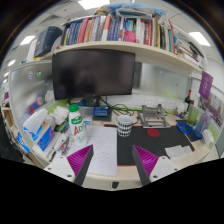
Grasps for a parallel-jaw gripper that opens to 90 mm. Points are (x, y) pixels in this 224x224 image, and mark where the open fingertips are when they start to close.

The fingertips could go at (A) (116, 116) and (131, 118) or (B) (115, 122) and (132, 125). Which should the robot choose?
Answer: B

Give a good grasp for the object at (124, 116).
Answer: [[115, 121], [132, 124]]

